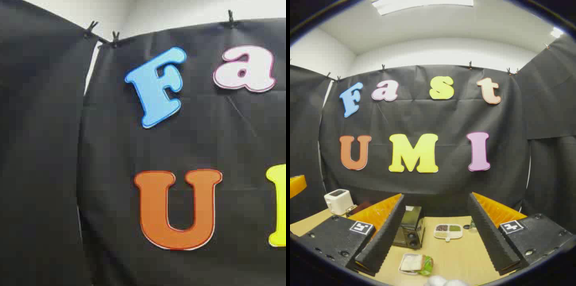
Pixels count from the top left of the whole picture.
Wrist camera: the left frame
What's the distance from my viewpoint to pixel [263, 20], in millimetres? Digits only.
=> 872
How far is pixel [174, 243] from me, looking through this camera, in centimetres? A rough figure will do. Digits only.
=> 78
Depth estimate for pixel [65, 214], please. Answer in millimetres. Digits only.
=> 883
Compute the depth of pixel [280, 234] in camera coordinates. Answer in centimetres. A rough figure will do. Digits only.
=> 62
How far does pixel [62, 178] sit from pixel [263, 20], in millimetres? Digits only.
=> 954
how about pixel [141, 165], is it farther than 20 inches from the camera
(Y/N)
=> Y
